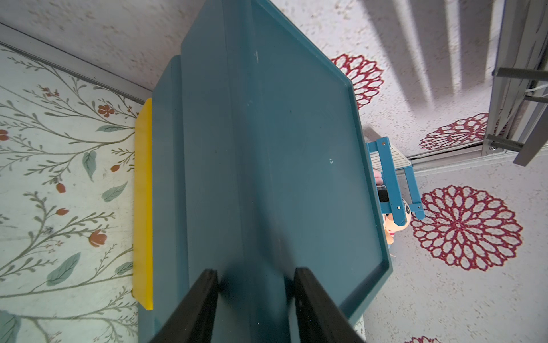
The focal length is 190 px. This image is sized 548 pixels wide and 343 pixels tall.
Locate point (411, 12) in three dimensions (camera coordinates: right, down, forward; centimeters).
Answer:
(17.7, -17.2, 22.4)

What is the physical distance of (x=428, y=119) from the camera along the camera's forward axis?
432 millimetres

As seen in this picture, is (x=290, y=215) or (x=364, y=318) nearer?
(x=290, y=215)

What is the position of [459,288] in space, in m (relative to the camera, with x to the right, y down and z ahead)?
(0.549, 0.305, 0.525)

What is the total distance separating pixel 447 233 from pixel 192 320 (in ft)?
2.528

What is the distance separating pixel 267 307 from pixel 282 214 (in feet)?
0.136

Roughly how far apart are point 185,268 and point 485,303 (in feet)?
2.513

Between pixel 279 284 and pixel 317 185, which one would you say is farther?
pixel 317 185

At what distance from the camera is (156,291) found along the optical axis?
0.162 m

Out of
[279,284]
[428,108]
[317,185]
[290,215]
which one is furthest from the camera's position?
[428,108]

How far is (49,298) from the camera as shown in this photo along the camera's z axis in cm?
18.0

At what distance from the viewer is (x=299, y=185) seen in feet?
0.399

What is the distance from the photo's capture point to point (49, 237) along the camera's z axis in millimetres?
187

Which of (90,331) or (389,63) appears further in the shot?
(389,63)

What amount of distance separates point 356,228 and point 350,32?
226 mm

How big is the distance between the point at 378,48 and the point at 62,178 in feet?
1.358

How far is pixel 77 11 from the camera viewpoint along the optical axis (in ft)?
0.670

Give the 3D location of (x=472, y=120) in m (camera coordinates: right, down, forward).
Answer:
(0.486, -0.104, 0.437)

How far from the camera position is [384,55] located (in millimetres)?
277

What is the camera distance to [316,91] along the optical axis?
0.547 ft

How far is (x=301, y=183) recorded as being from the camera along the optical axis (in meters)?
0.124

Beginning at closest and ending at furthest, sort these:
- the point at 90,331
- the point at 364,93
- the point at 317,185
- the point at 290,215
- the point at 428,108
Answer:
the point at 290,215 < the point at 317,185 < the point at 90,331 < the point at 364,93 < the point at 428,108

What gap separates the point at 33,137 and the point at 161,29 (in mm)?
172
